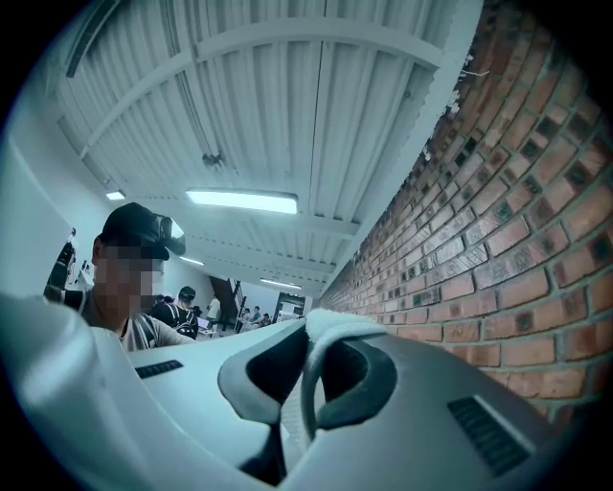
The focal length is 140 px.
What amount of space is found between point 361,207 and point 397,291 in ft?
3.701

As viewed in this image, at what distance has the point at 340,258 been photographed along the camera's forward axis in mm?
2736

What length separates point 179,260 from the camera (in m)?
4.167

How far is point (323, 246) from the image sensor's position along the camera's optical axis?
246.9 cm

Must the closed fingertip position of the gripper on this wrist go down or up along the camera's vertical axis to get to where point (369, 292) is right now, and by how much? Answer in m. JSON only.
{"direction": "down", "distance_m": 0.251}

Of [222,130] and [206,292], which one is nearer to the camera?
[222,130]

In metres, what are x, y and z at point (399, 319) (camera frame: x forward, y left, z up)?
(0.524, -0.387, -0.310)

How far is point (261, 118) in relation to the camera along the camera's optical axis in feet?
2.842

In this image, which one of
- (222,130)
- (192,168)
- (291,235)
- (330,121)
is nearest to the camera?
(330,121)

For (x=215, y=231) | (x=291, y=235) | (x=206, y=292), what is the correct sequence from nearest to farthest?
1. (x=291, y=235)
2. (x=215, y=231)
3. (x=206, y=292)

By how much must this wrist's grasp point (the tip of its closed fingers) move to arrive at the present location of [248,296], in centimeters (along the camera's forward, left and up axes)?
(624.8, 288.1, -228.4)

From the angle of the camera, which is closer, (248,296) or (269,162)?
(269,162)

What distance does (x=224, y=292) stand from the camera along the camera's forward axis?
20.571ft

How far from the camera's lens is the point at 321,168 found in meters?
1.201

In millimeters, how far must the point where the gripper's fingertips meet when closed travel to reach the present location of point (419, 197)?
718

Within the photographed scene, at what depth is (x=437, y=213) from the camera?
42.0 cm

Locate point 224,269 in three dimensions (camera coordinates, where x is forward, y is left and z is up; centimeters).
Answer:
(434.6, 280.3, -74.4)

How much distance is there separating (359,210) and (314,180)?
24.04 inches

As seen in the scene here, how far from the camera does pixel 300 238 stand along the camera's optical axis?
2365 mm

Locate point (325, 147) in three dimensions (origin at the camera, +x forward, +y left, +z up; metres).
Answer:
(1.020, -0.124, 0.802)

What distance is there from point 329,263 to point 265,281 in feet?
6.934

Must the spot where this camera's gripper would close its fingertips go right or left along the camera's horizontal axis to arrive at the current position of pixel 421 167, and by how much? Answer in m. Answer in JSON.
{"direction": "right", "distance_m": 0.527}

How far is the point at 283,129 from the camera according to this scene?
93.9 cm

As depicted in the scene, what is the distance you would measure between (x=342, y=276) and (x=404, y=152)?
60.63 inches

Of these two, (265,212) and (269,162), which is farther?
(265,212)

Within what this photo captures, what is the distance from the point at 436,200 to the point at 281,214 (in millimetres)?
1613

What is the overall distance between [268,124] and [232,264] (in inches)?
171.52
